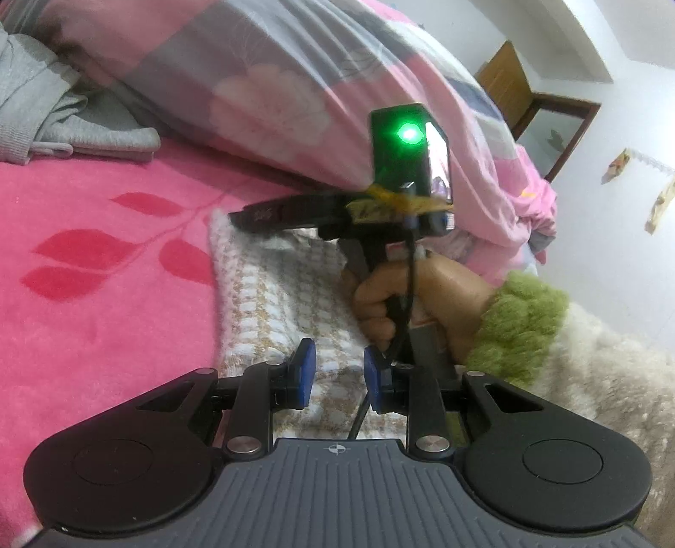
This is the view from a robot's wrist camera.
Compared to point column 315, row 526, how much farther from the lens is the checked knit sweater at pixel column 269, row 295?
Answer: 132mm behind.
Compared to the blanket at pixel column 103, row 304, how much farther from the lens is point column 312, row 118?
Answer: 166mm behind.
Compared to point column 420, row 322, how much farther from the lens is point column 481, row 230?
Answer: 234mm behind.
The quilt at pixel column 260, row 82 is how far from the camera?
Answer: About 242mm.
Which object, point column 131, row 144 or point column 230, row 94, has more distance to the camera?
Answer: Point column 230, row 94 is farther.
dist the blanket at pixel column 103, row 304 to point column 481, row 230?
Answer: Roughly 457mm.
